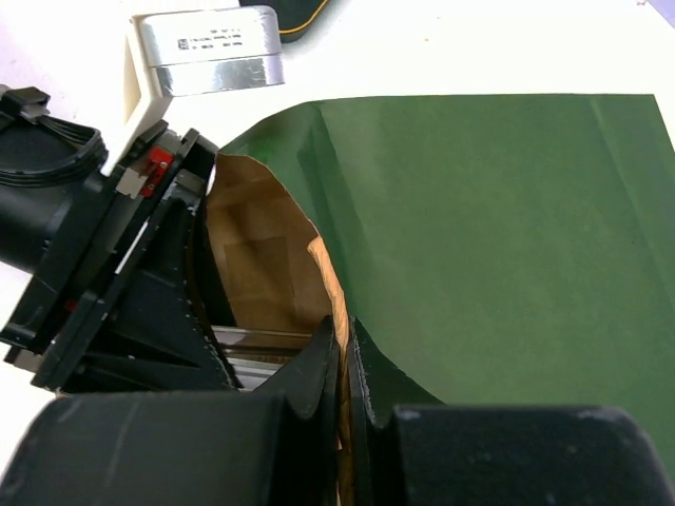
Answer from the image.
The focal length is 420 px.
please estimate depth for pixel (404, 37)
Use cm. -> approx. 37.3 centimeters
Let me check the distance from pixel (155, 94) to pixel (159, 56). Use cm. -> approx. 1.1 centimeters
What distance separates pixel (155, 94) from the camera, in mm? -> approx. 130 millimeters
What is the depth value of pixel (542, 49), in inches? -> approx. 15.0 inches
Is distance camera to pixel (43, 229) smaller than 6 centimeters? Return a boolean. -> false
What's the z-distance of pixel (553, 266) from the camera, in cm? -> approx. 21.6 centimeters
